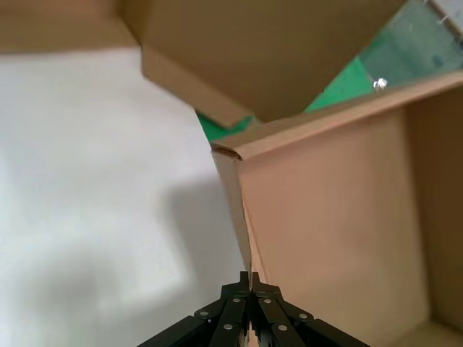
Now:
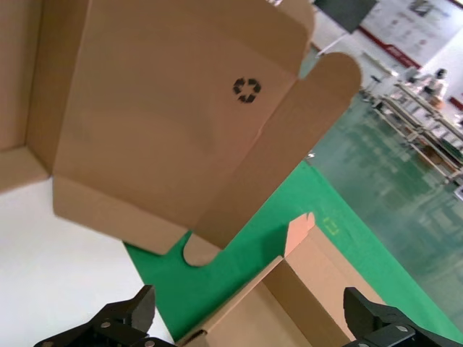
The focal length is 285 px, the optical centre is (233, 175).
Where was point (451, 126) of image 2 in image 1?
out of view
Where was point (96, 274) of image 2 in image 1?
[173, 128]
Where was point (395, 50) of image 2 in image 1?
out of view
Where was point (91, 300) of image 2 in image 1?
[168, 145]
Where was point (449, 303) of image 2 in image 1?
out of view
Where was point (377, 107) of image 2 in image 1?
out of view
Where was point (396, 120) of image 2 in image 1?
out of view
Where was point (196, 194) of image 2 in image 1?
[265, 73]
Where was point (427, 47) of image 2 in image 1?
out of view
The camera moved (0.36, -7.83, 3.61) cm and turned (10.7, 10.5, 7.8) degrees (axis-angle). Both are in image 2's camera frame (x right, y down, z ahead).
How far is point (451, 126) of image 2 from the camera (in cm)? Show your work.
Match in image 1: out of view, so can't triangulate
Depth ~ 451.5 cm
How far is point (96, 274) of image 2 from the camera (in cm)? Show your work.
Match in image 1: (173, 128)
Lens distortion: small
Without the rotation = (173, 128) rotated by (-10.7, -10.5, -7.8) degrees = (114, 193)
Disparity in y = 193 - 274 = -81 px
Pixels from centre = 193 - 175 = 18 px
Depth = (focal length * move down - pixels from centre * move ahead) / disparity = (285 * (-7.83) - 18 * 3.61) / (-81) = (-2231.55 - 64.98) / (-81) = -2296.53 / (-81) = 28.4 cm
